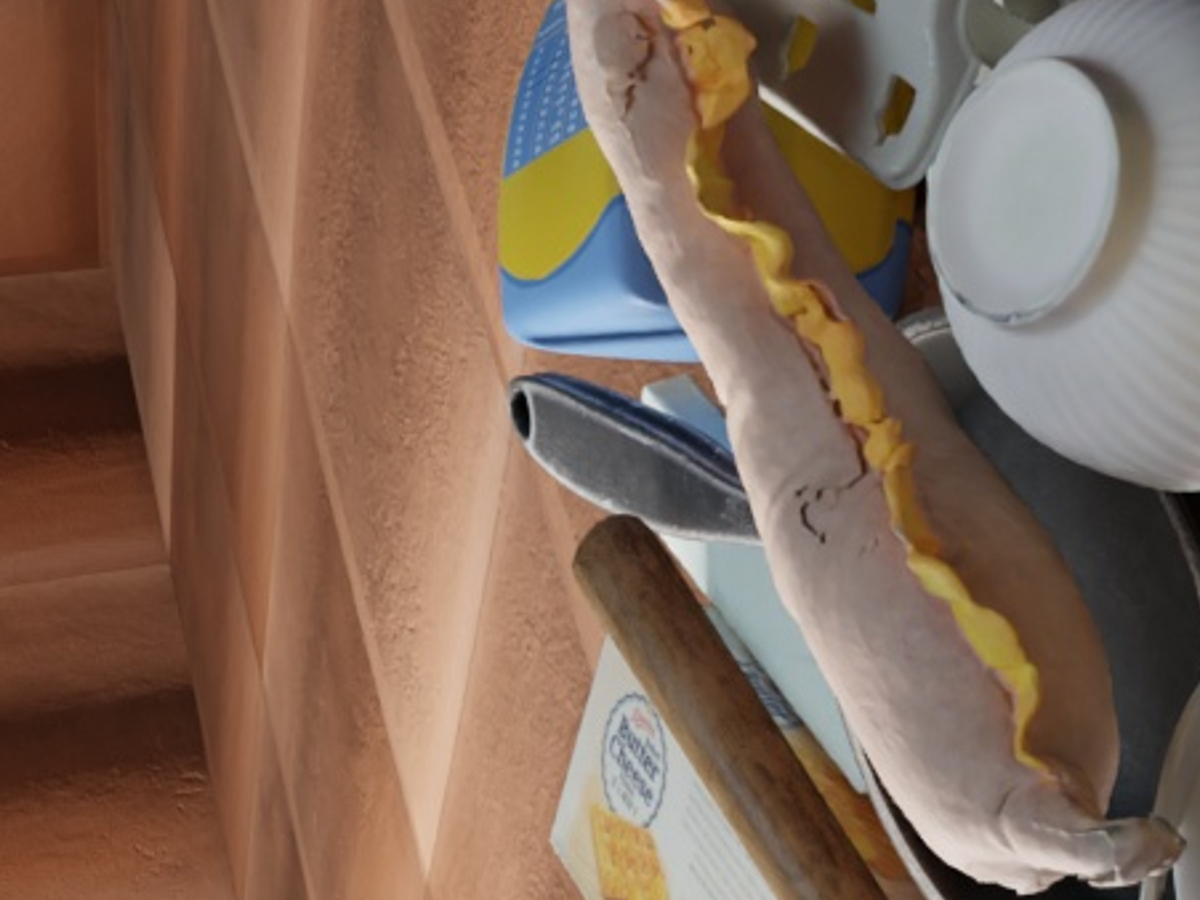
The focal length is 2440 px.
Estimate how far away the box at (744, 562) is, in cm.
84.5
